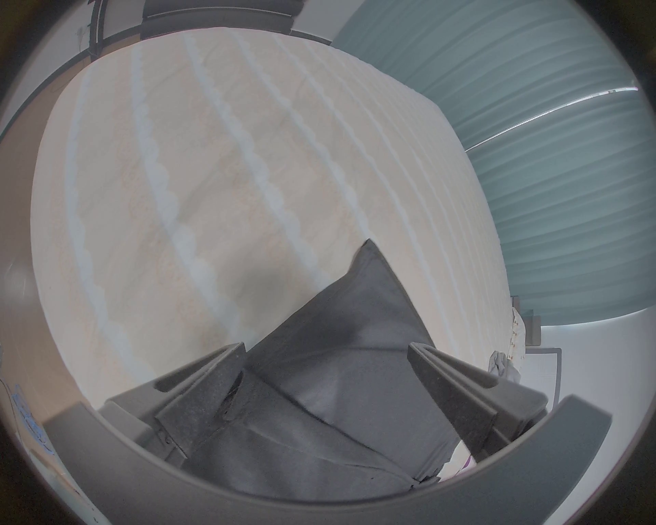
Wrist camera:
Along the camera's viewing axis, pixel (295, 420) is 11.3 centimetres out.
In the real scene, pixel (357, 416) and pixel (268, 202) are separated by 21.7 centimetres, point to point.
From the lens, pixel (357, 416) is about 14.1 centimetres away.
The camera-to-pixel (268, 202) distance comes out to 13.8 centimetres.
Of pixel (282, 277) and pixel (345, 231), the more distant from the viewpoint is pixel (345, 231).
